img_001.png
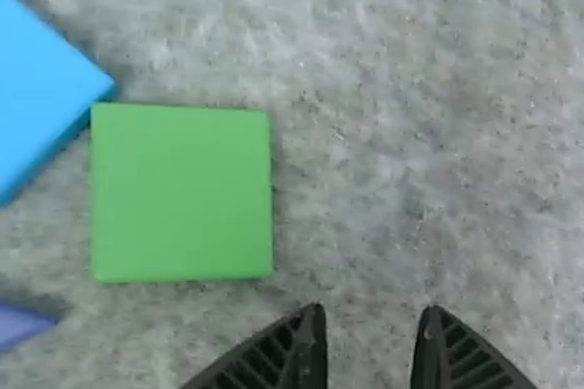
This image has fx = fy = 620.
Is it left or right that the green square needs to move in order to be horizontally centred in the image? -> right
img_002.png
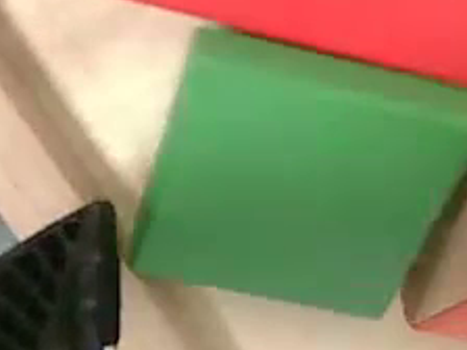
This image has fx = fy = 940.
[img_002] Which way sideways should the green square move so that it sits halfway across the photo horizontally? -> left
